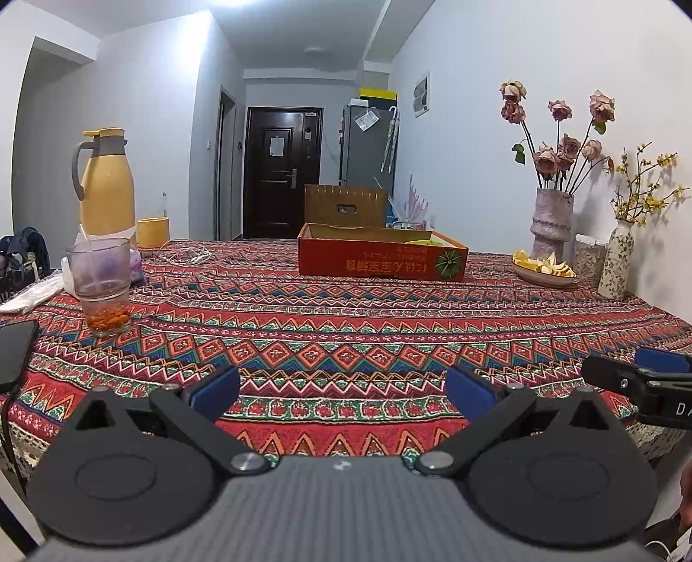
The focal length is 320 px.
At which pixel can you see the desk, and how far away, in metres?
(346, 329), 0.390 metres

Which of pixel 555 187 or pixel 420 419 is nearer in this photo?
pixel 420 419

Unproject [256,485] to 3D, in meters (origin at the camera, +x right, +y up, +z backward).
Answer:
(-0.016, -0.037, -0.051)

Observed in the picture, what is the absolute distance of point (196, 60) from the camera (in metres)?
2.213

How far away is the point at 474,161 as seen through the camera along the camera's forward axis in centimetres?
153.7

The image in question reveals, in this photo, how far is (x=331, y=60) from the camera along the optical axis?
3649 millimetres

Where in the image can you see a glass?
(102,285)

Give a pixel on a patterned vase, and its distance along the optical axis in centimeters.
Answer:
(616, 264), 55.1 centimeters

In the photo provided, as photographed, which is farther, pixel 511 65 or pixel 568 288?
pixel 511 65

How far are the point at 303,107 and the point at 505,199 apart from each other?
163.88 inches

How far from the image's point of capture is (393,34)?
2497mm

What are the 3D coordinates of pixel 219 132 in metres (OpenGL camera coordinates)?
(-1.510, 1.897, -3.399)

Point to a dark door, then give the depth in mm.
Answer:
[281,173], 4707 mm

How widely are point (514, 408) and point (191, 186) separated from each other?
10.314 ft

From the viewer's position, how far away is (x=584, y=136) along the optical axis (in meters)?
0.727

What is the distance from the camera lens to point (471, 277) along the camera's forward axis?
0.663m

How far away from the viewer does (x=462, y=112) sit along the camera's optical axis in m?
1.613

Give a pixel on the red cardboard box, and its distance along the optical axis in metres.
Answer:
[381, 262], 0.594 metres

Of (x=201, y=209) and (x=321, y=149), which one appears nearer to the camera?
(x=201, y=209)

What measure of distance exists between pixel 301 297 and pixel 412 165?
2465 mm

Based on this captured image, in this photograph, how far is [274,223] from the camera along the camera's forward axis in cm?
492.6

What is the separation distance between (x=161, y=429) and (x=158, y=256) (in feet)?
2.390

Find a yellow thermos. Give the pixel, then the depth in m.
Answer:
(108, 186), 0.518 m
